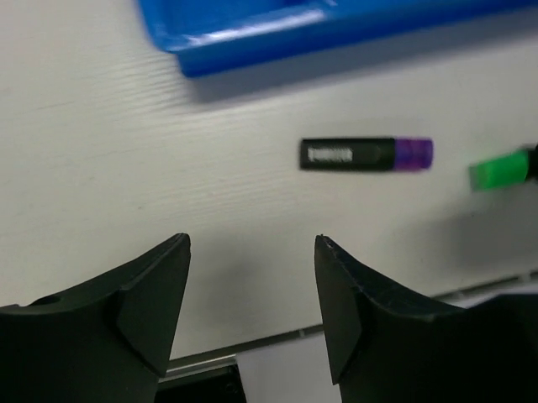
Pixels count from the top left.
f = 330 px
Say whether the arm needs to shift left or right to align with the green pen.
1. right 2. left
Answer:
1. right
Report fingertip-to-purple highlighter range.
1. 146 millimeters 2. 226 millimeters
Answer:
1. 146 millimeters
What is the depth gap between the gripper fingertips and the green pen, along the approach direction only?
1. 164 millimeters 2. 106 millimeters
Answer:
2. 106 millimeters
